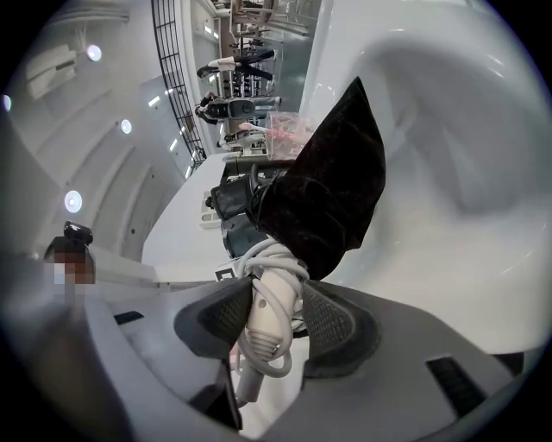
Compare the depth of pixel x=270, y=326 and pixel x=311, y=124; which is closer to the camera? Pixel x=270, y=326.
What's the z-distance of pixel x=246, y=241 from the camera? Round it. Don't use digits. One hundred sixty-seven centimetres.
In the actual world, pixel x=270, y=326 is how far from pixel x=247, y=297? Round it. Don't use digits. Three centimetres.
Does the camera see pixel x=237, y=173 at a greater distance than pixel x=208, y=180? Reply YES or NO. NO.
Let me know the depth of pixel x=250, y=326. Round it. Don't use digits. Eight centimetres.
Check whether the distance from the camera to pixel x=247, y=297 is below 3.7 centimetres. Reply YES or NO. NO.
